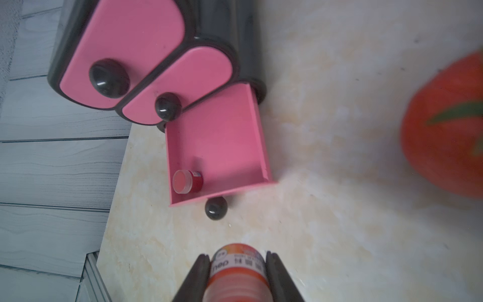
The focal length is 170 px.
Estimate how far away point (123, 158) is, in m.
0.50
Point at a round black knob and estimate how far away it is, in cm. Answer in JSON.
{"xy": [108, 74], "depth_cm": 14.2}
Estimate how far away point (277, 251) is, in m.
0.19
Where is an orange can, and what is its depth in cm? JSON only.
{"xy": [237, 281], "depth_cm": 7.2}
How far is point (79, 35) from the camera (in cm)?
12.7
